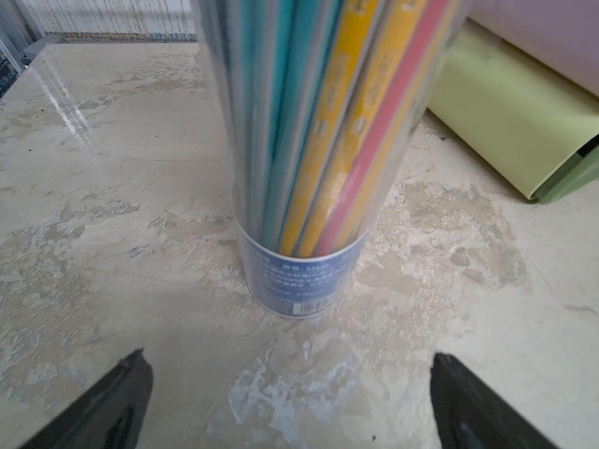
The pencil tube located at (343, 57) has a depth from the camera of 6.1 centimeters.
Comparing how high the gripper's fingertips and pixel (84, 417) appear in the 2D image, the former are higher.
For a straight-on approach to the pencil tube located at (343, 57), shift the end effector 1.0 centimeters right and 8.5 centimeters up.
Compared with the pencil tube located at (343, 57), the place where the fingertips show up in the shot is lower.
